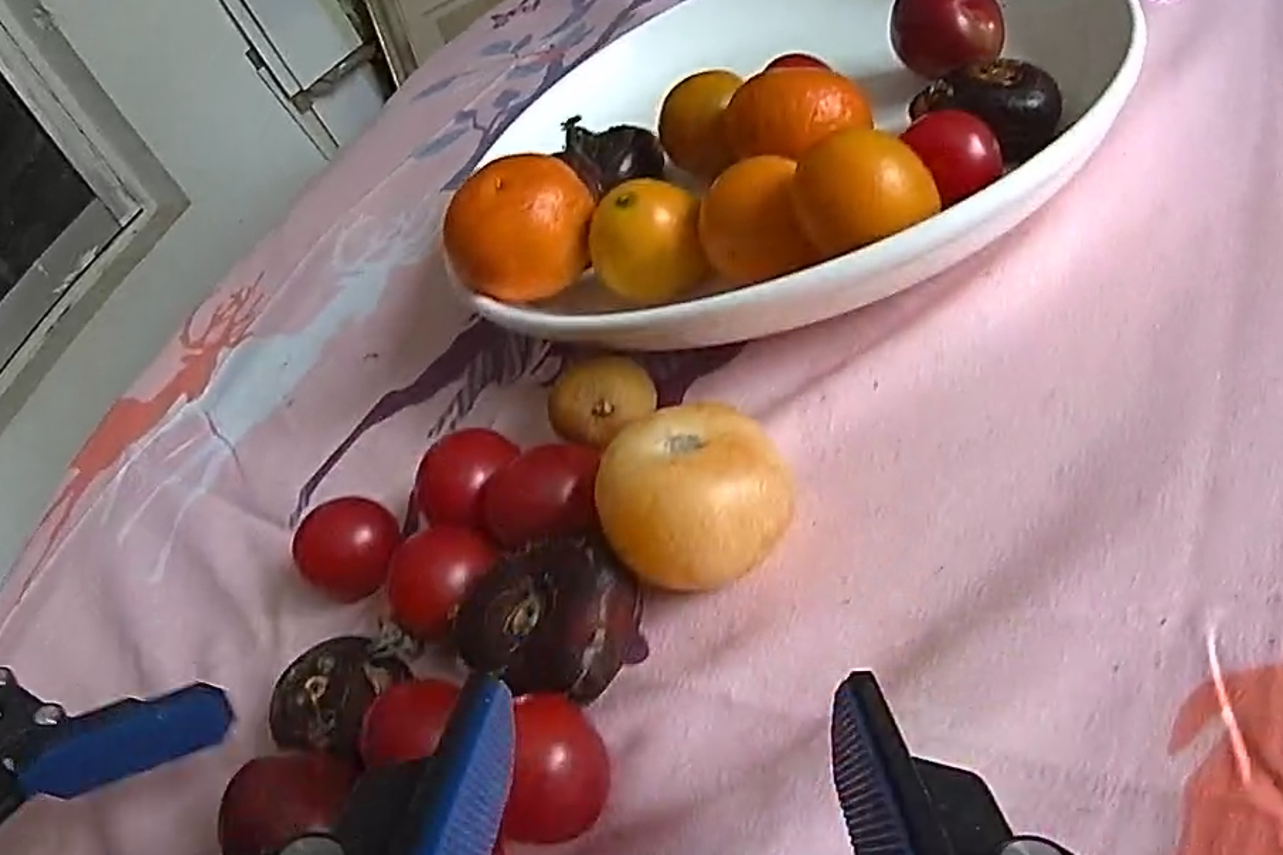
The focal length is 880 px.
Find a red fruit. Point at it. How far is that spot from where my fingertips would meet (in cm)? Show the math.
Where the fingertips would meet: pixel (682, 716), depth ≈ 12.9 cm
Red fruit: pixel (428, 581), depth ≈ 20.3 cm
Forward = object depth - fingertip depth = 20.3 - 12.9 = 7.4 cm
Right of the fingertips ≈ -6.1 cm
Down from the fingertips ≈ -1.1 cm
Distance = √(forward² + right² + down²) = √(7.4² + (-6.1)² + (-1.1)²) = 9.7 cm
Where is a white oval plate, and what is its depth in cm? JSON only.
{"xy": [1074, 17], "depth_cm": 25.1}
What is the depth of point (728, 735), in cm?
16.6
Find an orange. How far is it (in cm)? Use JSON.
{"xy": [514, 235], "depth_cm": 24.5}
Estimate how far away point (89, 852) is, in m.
0.218
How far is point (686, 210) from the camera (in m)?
0.240
